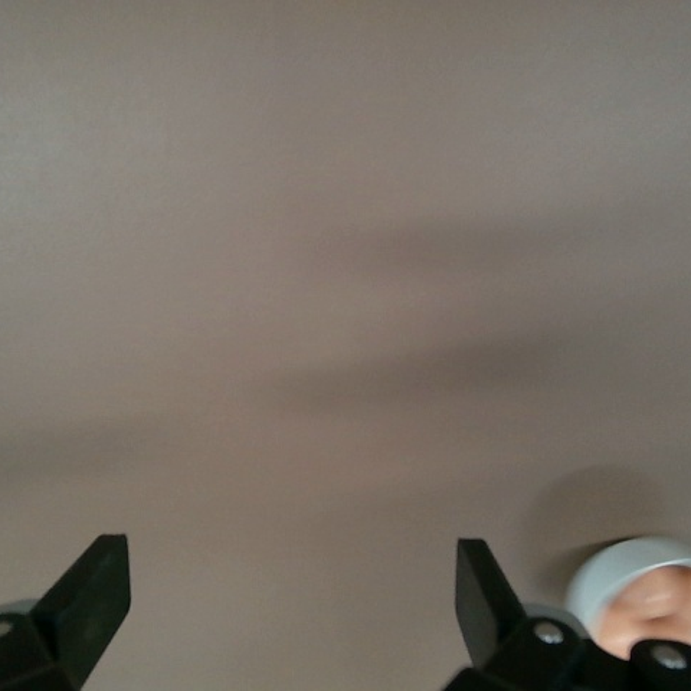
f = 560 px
How distant is the egg at <655, 593> from the gripper fingertips?
A) 19.6 centimeters
B) 35.7 centimeters
Answer:
B) 35.7 centimeters
What's the approach-axis offset to the white bowl at <613, 567> from the fingertips?
A) 23.6 centimeters
B) 12.0 centimeters
Answer:
A) 23.6 centimeters
Left of the end effector or right of it, where's the white bowl at <613, 567>?
A) left
B) right
Answer:
B) right
